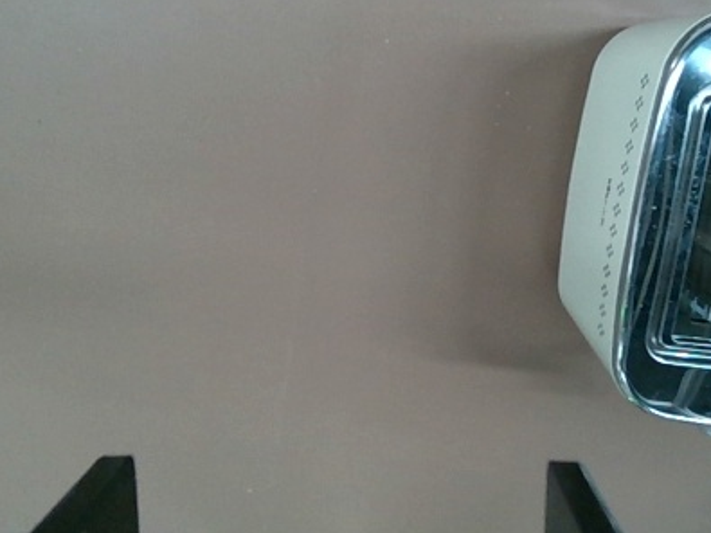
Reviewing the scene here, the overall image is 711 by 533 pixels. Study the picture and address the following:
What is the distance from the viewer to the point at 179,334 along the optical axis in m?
0.618

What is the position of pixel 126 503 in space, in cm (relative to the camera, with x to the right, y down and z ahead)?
(-4.8, 5.0, 15.3)

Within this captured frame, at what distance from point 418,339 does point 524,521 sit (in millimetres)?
205

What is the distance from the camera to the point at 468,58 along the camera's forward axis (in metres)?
0.540

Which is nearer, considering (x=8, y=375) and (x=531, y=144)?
(x=531, y=144)

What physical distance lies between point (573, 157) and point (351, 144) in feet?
0.593

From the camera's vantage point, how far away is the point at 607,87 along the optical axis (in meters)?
0.475

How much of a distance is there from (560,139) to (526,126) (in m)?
0.030

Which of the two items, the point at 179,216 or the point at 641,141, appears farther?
the point at 179,216

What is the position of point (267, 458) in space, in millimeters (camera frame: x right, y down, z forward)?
(-79, 172, 647)

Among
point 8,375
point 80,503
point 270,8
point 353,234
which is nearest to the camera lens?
point 80,503

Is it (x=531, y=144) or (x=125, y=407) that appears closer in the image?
(x=531, y=144)

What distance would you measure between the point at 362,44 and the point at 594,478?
434 millimetres

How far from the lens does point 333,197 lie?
577 millimetres

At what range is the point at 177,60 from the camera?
21.82 inches

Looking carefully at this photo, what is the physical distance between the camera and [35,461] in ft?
2.171

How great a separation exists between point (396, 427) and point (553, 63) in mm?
340

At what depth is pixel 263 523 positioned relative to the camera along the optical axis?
66.6 cm

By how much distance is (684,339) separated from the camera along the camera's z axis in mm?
412

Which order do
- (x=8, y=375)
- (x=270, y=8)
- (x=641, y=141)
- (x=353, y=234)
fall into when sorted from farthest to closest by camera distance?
(x=8, y=375) → (x=353, y=234) → (x=270, y=8) → (x=641, y=141)

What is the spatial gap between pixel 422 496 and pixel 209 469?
0.641ft

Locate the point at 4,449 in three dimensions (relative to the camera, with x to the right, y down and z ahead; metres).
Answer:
(-0.319, 0.165, 0.660)

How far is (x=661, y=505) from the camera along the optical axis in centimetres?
63.6
